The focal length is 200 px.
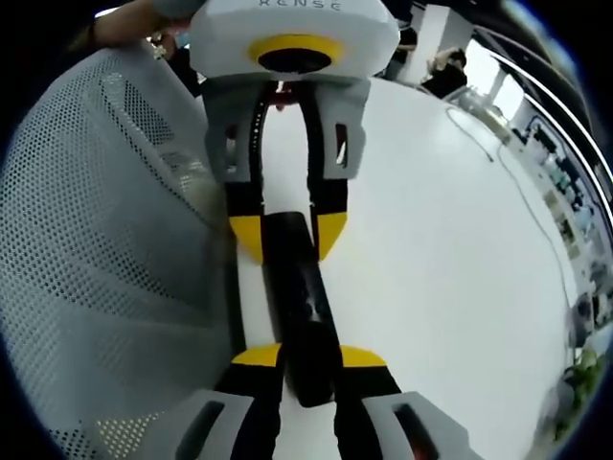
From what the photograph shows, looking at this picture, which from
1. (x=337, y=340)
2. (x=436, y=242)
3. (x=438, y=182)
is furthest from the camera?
(x=438, y=182)

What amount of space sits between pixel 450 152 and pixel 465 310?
0.322 metres

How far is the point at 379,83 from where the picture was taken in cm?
48.9

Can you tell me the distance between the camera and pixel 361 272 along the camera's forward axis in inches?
6.53

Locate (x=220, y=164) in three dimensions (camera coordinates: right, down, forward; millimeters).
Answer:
(-50, -47, 103)

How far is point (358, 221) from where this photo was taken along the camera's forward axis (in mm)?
190

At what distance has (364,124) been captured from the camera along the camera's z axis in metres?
0.296

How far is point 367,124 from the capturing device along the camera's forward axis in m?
0.297

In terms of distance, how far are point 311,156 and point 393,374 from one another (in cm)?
16.9

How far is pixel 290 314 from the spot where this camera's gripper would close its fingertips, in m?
0.024

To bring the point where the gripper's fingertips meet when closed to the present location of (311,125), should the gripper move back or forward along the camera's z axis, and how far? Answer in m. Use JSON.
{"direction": "back", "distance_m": 0.026}

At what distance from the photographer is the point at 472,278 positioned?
173 millimetres

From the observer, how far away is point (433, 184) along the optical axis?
23.8 centimetres

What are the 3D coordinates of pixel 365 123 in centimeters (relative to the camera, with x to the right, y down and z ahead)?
(10.2, -21.6, 29.9)

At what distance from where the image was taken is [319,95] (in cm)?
8.6

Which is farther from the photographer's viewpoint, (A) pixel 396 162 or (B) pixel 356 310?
(A) pixel 396 162

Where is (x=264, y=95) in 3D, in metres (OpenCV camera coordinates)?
(-0.022, -0.080, 0.084)

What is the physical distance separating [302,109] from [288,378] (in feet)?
0.569

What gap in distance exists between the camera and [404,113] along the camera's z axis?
0.362m

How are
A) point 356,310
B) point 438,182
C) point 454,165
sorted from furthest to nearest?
point 454,165
point 438,182
point 356,310

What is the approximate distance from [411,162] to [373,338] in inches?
9.87

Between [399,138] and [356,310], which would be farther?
[399,138]

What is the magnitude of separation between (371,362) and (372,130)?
0.330 meters

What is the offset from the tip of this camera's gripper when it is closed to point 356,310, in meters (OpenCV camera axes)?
(0.028, -0.005, 0.023)

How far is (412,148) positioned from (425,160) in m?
0.032

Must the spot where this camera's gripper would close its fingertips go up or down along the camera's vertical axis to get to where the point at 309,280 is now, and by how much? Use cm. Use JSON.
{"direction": "up", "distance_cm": 3.1}

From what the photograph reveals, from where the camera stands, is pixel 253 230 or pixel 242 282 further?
pixel 242 282
